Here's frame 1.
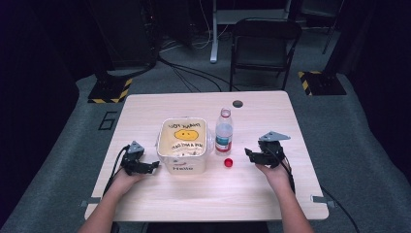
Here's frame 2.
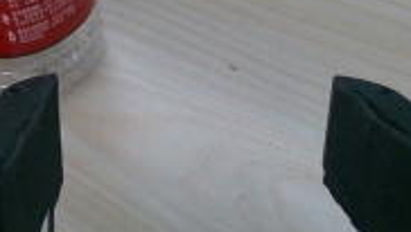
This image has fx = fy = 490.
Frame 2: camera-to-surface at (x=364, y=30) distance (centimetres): 23
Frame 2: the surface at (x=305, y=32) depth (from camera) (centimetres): 23
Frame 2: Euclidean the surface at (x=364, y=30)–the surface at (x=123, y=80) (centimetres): 11
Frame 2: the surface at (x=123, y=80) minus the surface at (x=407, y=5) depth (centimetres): -3
